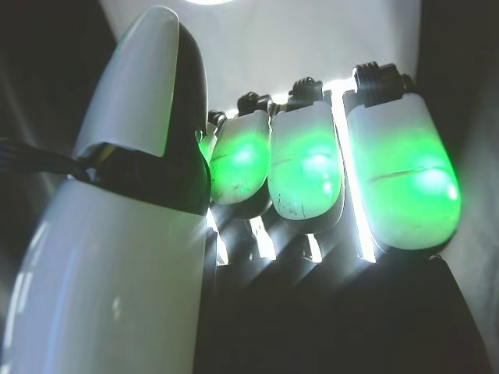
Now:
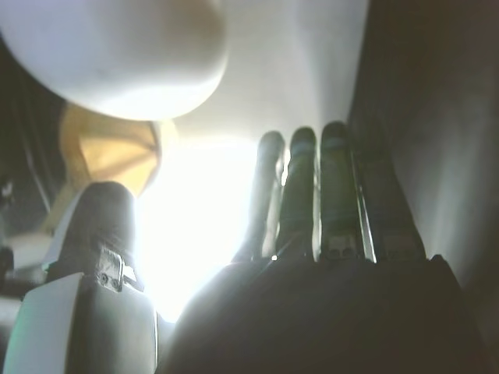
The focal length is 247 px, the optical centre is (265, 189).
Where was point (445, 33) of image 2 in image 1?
out of view
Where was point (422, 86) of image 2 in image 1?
out of view
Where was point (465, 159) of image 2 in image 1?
out of view
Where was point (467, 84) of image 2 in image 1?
out of view
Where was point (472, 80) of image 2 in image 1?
out of view
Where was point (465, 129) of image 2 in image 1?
out of view
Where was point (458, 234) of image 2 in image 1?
out of view
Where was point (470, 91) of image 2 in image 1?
out of view
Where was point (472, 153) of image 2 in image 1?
out of view
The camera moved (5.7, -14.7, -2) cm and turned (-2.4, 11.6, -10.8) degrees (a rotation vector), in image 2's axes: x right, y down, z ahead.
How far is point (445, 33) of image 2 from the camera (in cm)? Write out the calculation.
In image 1: out of view, so can't triangulate
Depth ≈ 32.5 cm
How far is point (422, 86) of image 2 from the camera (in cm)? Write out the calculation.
In image 1: out of view, so can't triangulate
Depth ≈ 36.2 cm
